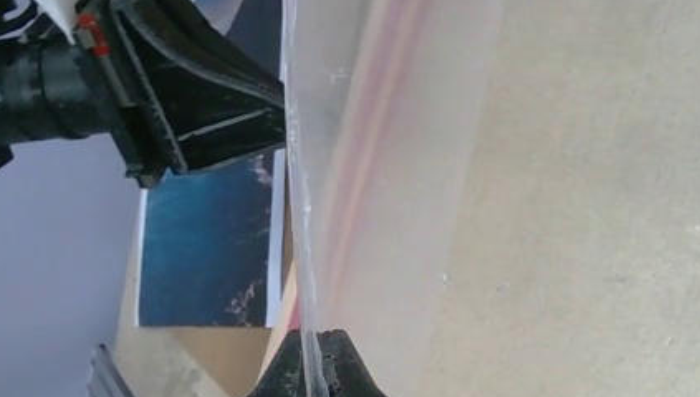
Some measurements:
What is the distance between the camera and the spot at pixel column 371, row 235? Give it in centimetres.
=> About 37.4 centimetres.
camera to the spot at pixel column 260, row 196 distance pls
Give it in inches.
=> About 19.0 inches.
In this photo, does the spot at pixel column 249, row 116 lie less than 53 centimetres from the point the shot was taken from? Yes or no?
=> Yes.
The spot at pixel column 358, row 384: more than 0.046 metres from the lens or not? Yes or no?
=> Yes.
